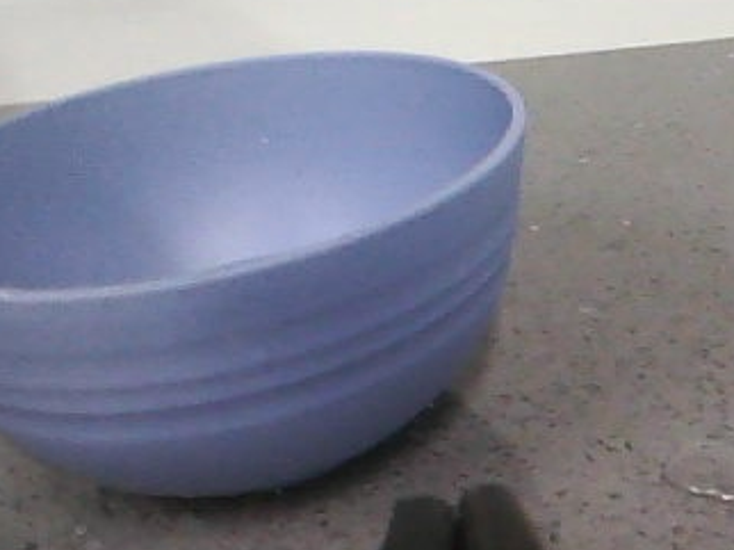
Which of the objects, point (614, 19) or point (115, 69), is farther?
point (115, 69)

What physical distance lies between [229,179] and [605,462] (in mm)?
141

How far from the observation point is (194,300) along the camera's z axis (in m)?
0.194

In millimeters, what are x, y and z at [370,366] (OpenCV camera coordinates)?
(1, 18, 215)

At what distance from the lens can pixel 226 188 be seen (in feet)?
1.075

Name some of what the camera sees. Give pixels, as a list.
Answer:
- periwinkle ribbed bowl (204, 261)

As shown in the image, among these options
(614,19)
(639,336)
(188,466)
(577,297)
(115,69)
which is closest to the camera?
(188,466)

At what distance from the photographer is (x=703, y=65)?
0.497 m

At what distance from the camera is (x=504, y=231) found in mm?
241

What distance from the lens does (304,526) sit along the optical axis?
24.8 cm

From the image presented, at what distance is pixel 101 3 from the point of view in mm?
587

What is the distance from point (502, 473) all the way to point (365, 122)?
0.109m

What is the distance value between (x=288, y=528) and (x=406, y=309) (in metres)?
0.065

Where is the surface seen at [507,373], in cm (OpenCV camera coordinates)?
(3.7, 2.6, 29.0)

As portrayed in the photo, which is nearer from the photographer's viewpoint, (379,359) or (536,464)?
(379,359)

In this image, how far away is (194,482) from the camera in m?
0.229

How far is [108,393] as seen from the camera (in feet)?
0.683

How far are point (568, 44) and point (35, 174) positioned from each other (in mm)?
330
